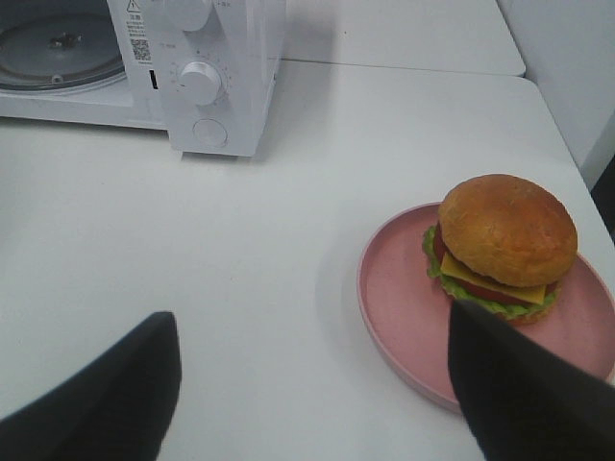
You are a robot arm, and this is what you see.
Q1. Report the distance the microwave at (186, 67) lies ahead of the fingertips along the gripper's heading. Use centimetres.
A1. 36.6

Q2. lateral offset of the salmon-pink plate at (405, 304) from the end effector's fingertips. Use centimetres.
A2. right 8.4

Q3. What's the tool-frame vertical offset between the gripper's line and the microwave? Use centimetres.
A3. up 4.5

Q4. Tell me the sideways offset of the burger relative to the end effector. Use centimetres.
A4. right 14.2

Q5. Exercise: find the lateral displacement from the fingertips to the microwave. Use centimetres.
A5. left 10.7

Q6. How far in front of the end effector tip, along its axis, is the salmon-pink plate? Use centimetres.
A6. 26.2

